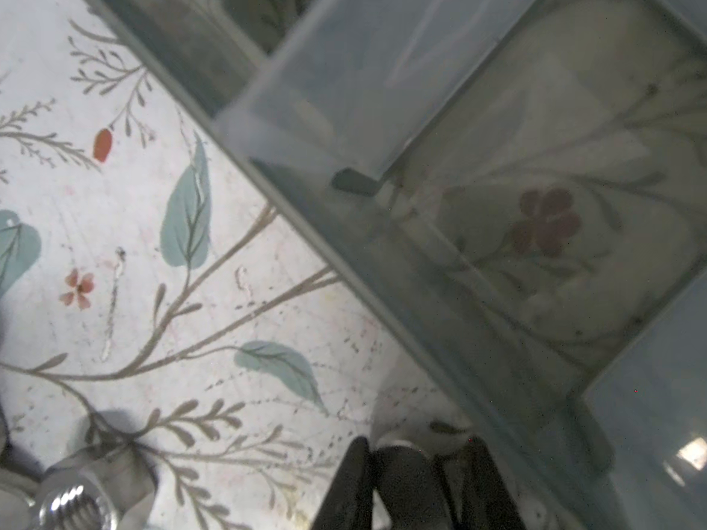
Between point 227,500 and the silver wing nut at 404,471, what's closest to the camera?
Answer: silver wing nut at 404,471
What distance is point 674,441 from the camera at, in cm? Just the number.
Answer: 8
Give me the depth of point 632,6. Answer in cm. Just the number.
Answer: 8
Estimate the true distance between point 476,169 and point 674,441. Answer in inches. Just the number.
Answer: 3
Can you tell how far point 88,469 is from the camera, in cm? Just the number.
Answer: 12
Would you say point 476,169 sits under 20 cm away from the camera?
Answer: Yes.
